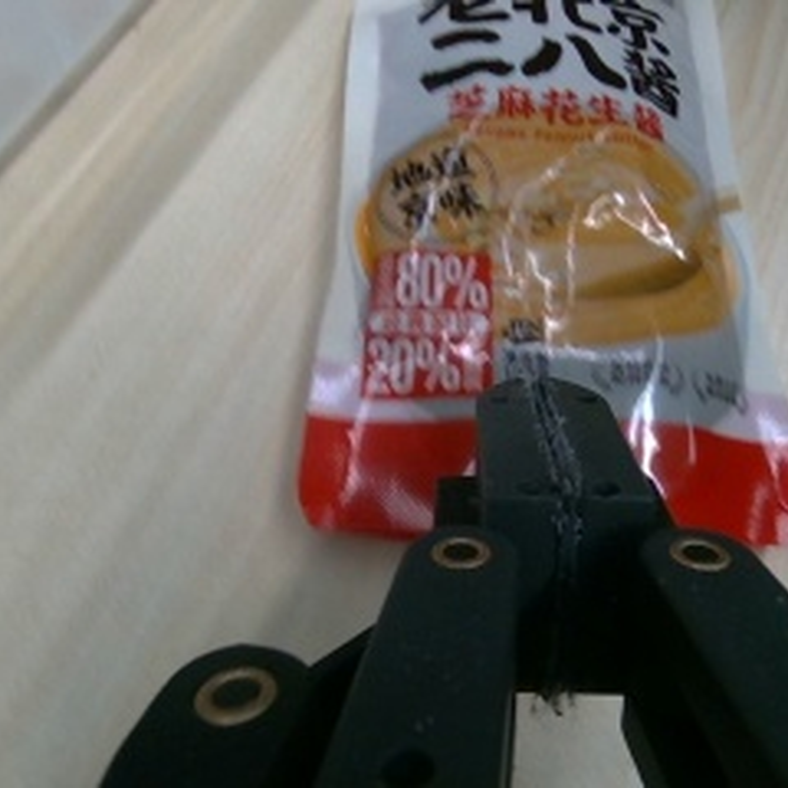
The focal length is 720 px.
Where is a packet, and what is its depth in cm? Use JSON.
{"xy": [546, 254], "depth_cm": 13.5}
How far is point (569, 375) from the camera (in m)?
0.129
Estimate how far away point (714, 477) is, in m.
0.129
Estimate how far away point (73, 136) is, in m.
0.144
